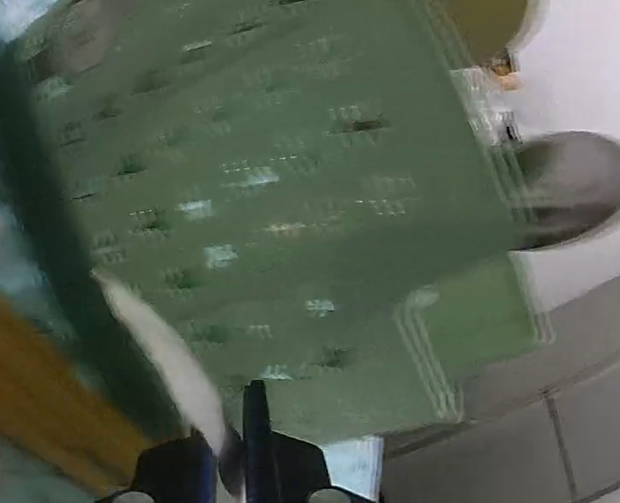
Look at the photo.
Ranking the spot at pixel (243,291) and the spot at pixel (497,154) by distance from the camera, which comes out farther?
The spot at pixel (243,291) is the more distant one.
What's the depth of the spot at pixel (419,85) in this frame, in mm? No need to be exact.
It's roughly 121 millimeters from the lens.
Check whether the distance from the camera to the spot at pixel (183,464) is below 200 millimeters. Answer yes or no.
Yes
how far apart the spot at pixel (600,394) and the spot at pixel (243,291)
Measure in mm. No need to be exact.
Roughly 1971 millimeters in a straight line.
